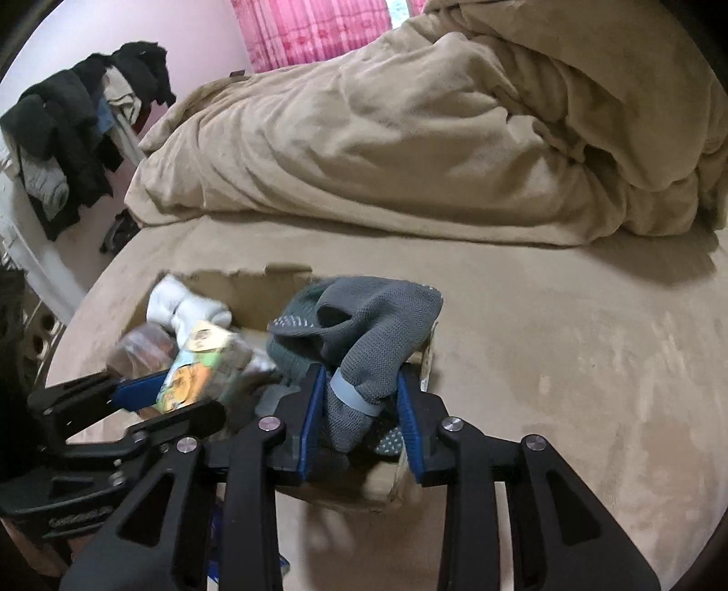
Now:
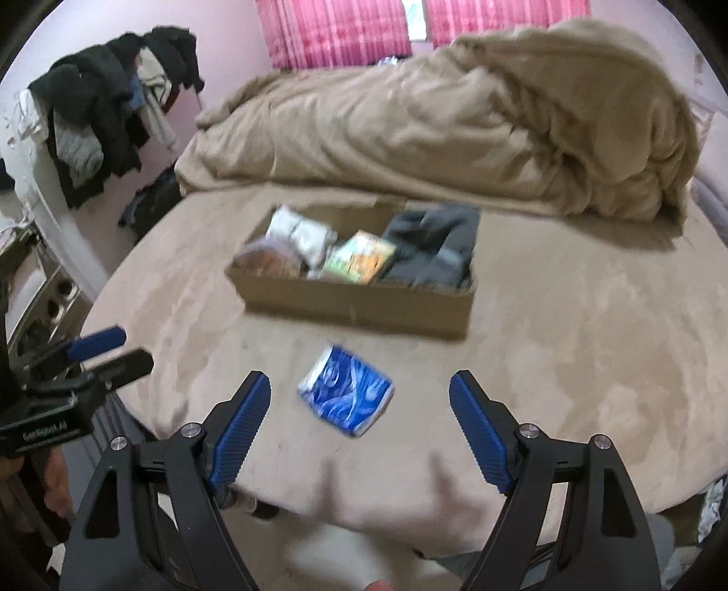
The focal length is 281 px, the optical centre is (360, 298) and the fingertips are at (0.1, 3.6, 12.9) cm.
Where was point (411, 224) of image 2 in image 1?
[304, 317]
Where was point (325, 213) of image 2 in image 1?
[213, 286]
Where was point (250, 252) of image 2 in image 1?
[118, 351]
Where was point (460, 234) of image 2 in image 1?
[374, 339]
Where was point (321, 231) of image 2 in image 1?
[204, 315]
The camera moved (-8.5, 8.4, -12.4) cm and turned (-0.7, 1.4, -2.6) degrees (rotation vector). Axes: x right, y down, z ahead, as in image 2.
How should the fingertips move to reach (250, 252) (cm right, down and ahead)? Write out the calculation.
In image 1: (118, 351)
Lens distortion: too large to triangulate
Depth by eye ≈ 28.5 cm
Right of the camera ≈ -11.9 cm
Down from the camera ≈ -4.9 cm
From the fingertips = (right, down, depth) - fingertips = (-11.9, -4.9, 28.5) - (0.1, 3.6, 12.9) = (-12.0, -8.5, 15.6) cm
Would the fingertips close on that exact spot? no
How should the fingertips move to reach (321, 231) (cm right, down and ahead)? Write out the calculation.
In image 1: (204, 315)
Lens distortion: too large to triangulate
Depth by eye ≈ 31.6 cm
Right of the camera ≈ -4.4 cm
Down from the camera ≈ -7.7 cm
From the fingertips = (right, down, depth) - fingertips = (-4.4, -7.7, 31.6) - (0.1, 3.6, 12.9) = (-4.5, -11.3, 18.7) cm
Would the fingertips close on that exact spot? no
